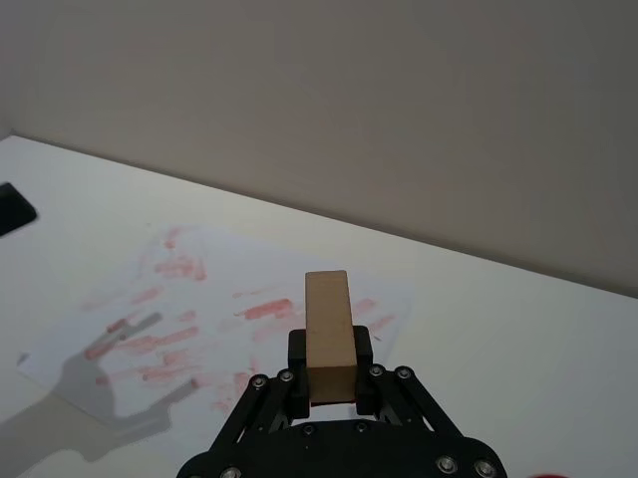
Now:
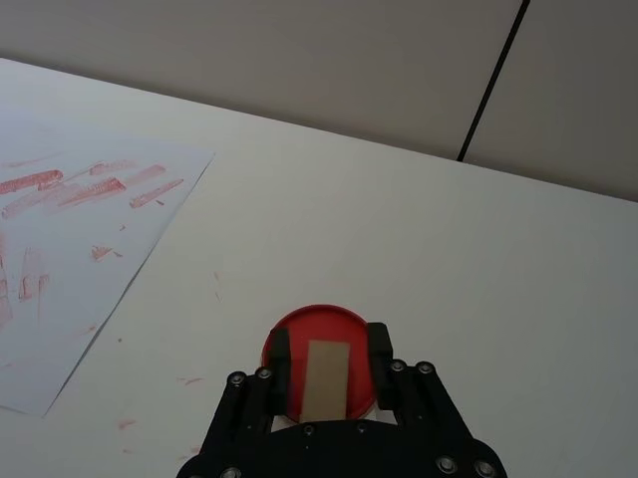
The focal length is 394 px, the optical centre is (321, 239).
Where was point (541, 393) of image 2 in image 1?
out of view
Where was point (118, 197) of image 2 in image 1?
hidden
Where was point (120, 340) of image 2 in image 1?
out of view
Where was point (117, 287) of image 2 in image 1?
hidden
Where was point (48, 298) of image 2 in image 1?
hidden
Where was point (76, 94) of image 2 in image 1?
[294, 227]
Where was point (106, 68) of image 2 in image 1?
[311, 201]
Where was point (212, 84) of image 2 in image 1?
[404, 218]
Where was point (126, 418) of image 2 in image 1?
out of view
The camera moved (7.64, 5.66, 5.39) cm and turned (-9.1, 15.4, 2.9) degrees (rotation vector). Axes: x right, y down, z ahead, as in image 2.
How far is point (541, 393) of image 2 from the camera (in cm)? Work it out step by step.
Match in image 1: out of view, so can't triangulate
Depth by eye ≈ 22.2 cm
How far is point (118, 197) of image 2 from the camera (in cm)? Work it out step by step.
Match in image 1: hidden, so can't triangulate
Depth by eye ≈ 28.7 cm
